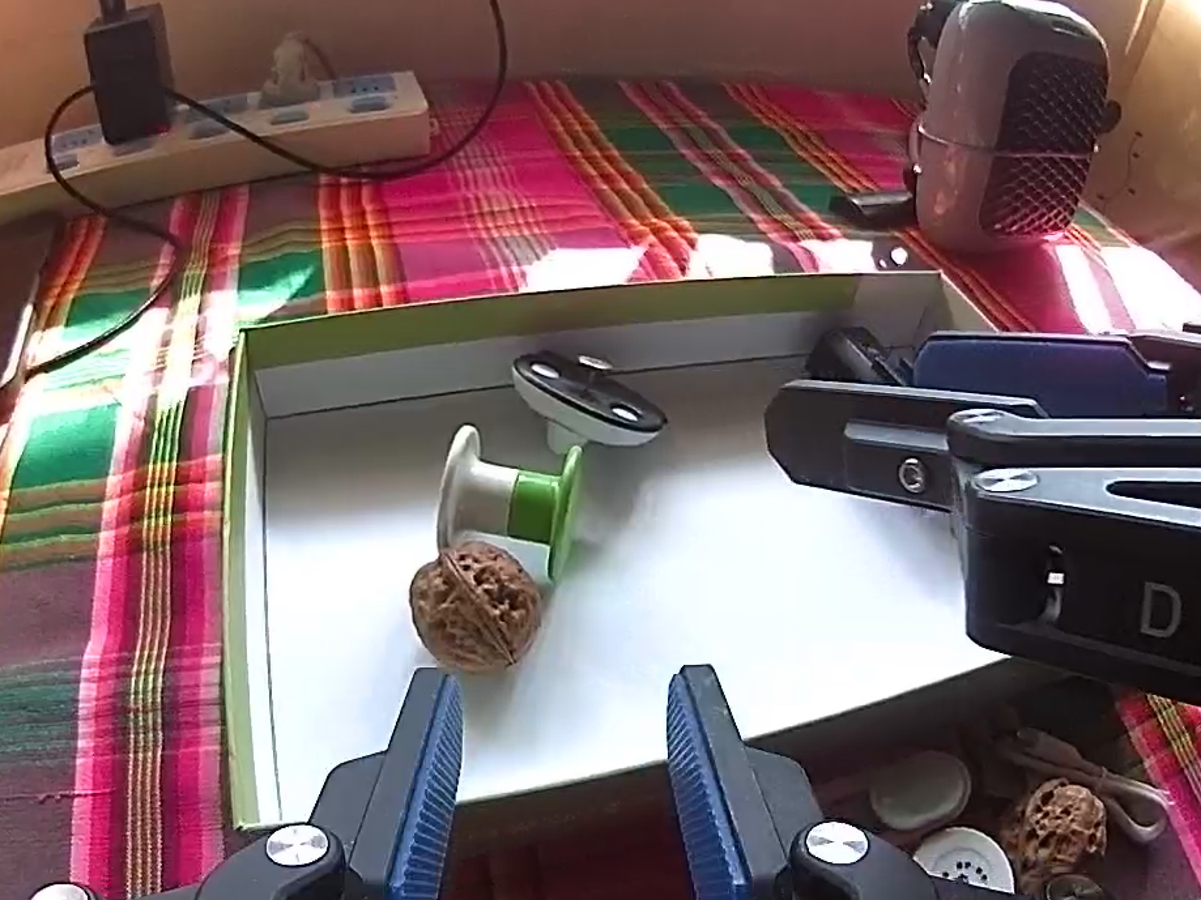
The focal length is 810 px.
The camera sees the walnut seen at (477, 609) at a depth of 6.7 in.
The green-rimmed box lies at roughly 8.1 in from the camera.
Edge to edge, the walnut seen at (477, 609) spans 1.1 in.
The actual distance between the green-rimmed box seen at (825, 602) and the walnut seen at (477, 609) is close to 3.8 in.
